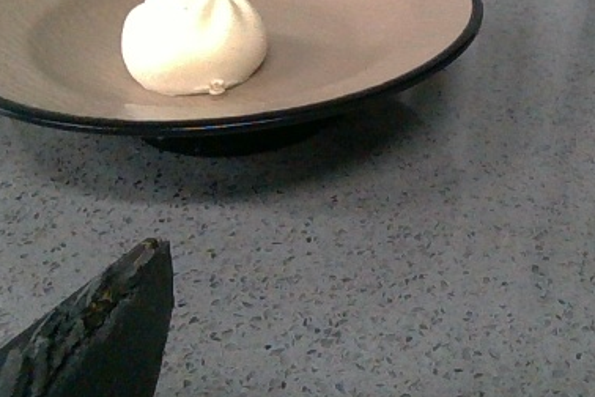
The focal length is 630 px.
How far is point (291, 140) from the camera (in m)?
0.267
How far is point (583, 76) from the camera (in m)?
0.325
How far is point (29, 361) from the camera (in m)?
0.069
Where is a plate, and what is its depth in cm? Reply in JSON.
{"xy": [367, 16], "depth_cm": 31.0}
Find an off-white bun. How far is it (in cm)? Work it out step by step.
Location: (192, 40)
Endpoints: (121, 39), (264, 33)
Apparent size = sqrt((264 - 121)^2 + (39 - 33)^2) = 143 px
Real size: about 5.6 cm
Depth = focal length * real size / apparent size = 630 * 5.6 / 143 = 24.7 cm
